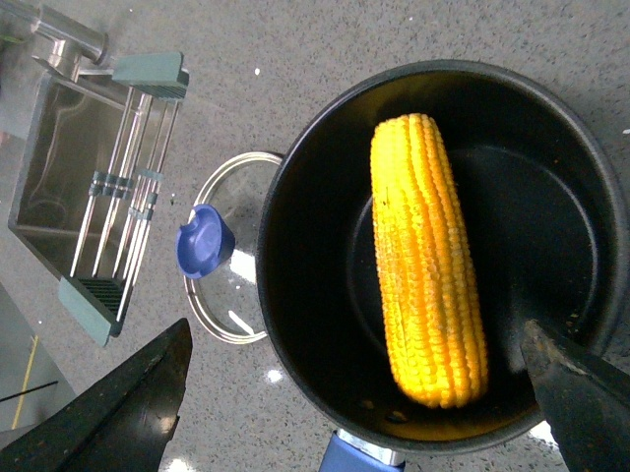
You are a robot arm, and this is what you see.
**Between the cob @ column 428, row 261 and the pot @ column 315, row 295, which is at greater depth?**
the pot

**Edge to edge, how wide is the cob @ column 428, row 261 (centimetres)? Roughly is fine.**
about 5 centimetres

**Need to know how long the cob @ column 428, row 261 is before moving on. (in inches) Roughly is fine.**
about 6 inches

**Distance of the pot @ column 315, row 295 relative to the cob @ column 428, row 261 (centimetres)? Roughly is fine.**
about 8 centimetres

